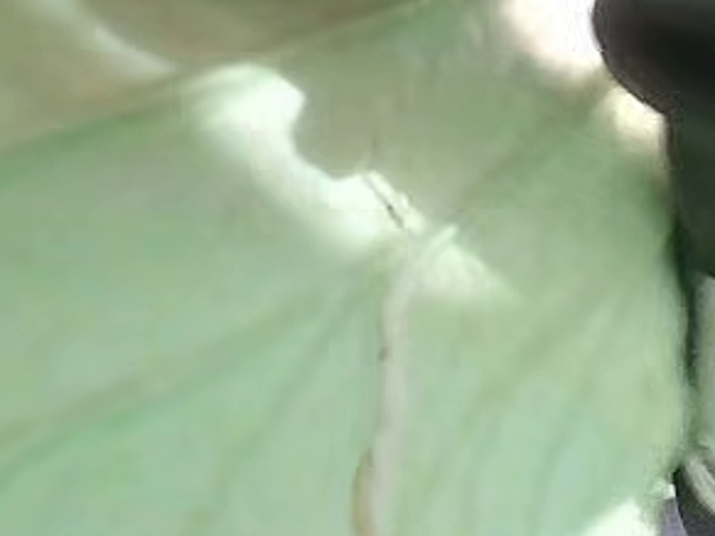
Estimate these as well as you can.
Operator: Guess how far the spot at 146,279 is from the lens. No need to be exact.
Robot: 0.06 meters
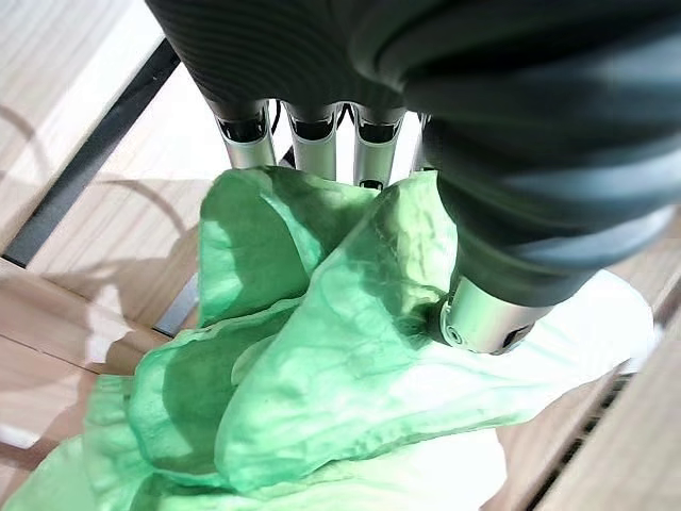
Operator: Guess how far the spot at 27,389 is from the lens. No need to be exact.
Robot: 0.14 meters
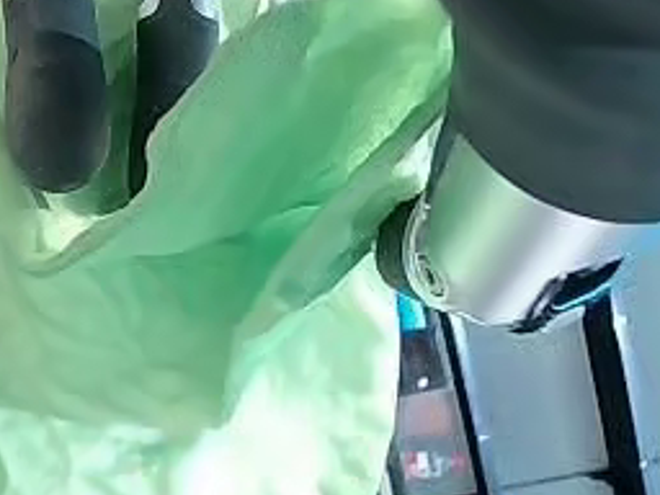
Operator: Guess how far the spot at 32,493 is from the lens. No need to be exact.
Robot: 0.12 meters
